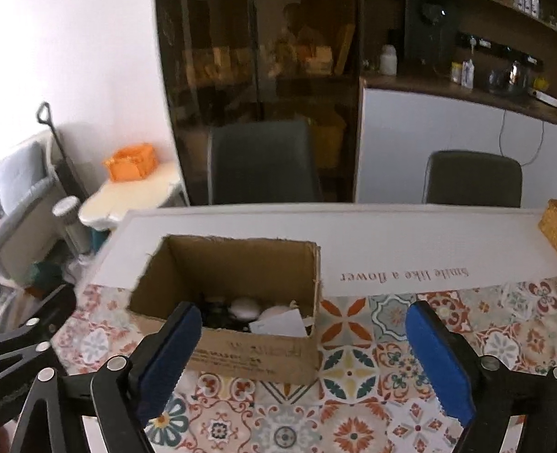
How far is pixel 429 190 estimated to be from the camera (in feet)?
2.23

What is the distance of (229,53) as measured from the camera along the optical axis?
1.01m

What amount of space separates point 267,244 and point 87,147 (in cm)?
192.6

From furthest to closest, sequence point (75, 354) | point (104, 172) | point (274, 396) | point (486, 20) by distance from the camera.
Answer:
point (104, 172)
point (486, 20)
point (75, 354)
point (274, 396)

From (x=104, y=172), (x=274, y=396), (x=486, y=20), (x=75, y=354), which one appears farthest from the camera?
(x=104, y=172)

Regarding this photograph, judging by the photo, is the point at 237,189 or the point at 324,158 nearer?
the point at 237,189

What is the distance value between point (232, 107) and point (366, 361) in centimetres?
114.0

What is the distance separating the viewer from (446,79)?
1.09 meters

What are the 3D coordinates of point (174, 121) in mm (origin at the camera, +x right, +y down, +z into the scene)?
(-489, -485, 1189)

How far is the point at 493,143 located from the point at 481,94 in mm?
227

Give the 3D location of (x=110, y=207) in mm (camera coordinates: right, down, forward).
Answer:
(-886, -100, 1298)

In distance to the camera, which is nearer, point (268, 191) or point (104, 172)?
point (268, 191)

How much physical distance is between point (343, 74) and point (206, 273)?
0.98 m

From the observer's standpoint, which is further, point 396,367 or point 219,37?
point 219,37

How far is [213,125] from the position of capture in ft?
4.06

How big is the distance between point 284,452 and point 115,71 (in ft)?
6.22

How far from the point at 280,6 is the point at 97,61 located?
1221 mm

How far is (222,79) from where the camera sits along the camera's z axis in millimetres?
1095

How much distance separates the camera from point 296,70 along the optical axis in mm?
1064

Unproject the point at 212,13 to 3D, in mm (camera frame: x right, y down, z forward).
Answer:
(-294, -865, 891)

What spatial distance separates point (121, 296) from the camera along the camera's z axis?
0.51 meters

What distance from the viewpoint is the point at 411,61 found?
1085 millimetres

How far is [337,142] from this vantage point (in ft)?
4.10
